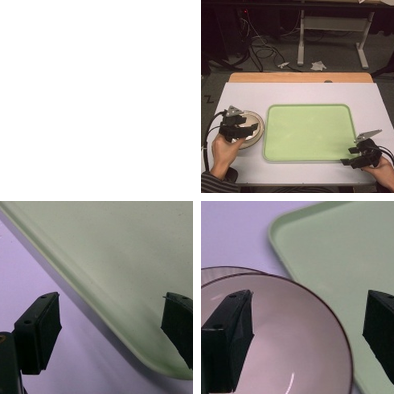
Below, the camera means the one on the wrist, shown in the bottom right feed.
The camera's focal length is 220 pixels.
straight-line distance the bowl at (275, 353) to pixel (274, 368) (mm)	13
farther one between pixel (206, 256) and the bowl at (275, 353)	pixel (206, 256)
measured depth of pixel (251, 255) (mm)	245
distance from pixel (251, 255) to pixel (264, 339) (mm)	99
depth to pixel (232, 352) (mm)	74
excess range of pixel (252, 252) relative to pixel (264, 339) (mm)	51
